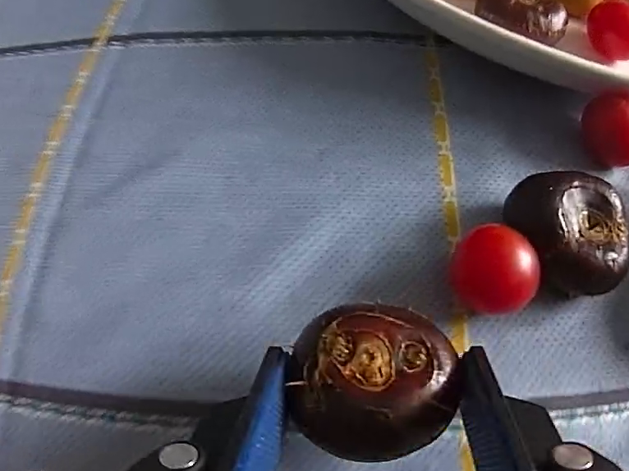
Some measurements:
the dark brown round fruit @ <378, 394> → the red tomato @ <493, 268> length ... 56 millimetres
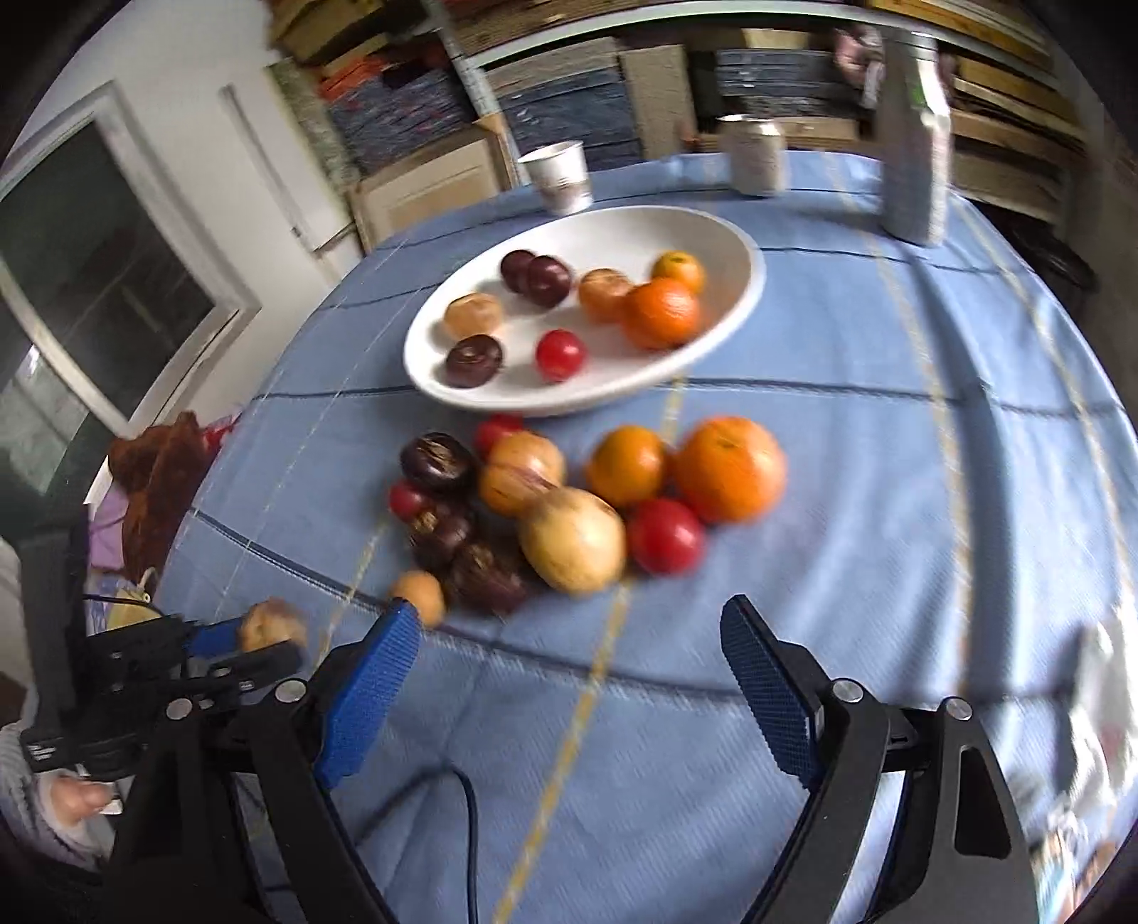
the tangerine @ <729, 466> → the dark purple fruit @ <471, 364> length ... 176 millimetres
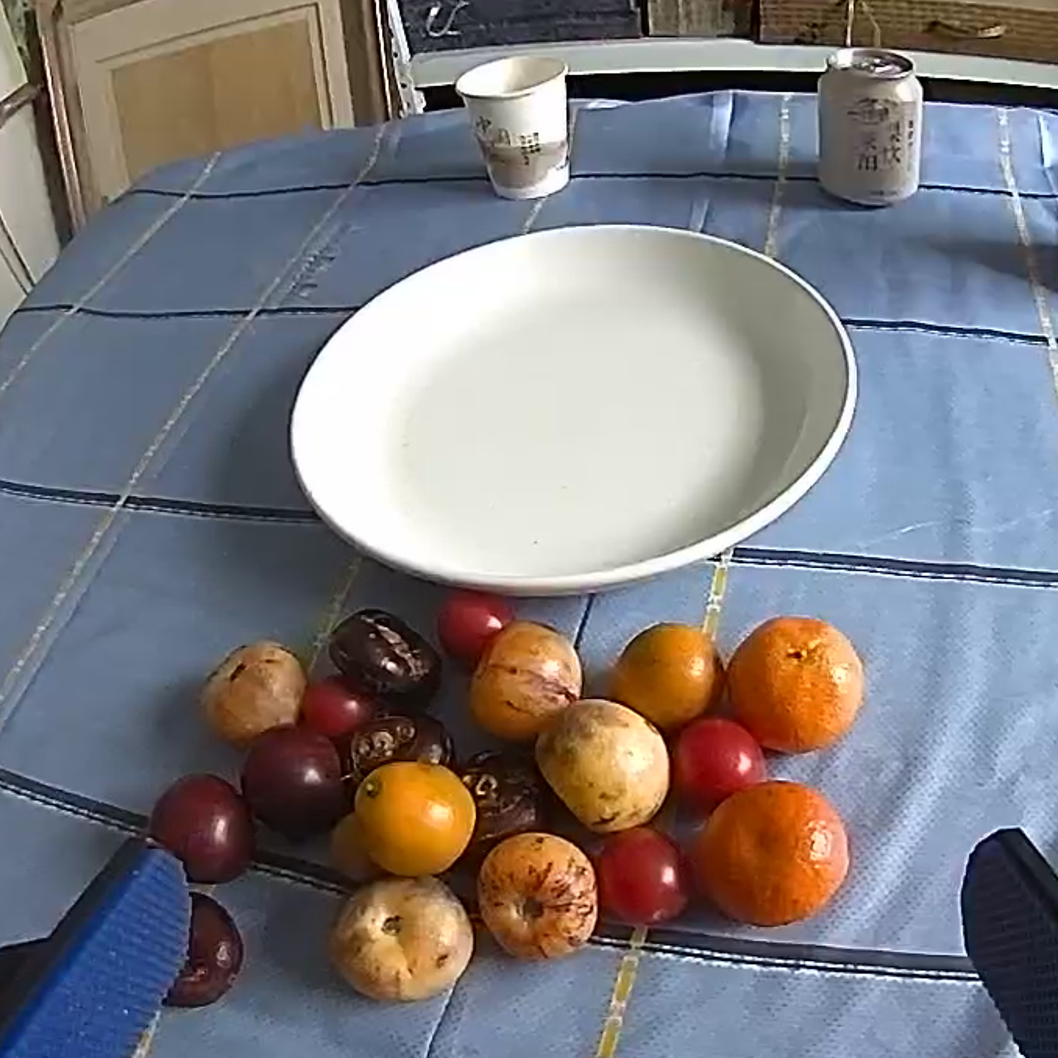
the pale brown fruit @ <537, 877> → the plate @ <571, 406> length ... 243 millimetres
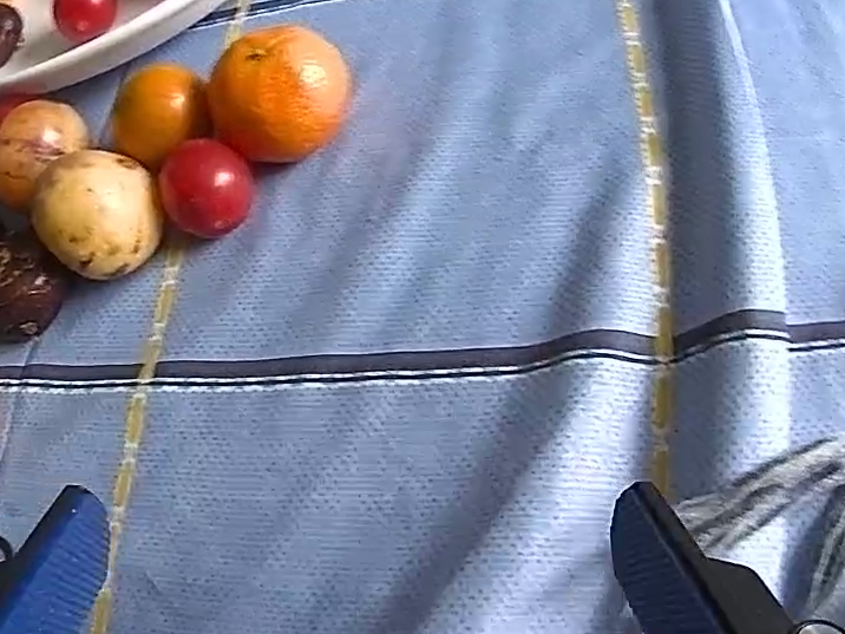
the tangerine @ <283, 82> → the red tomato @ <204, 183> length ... 40 millimetres
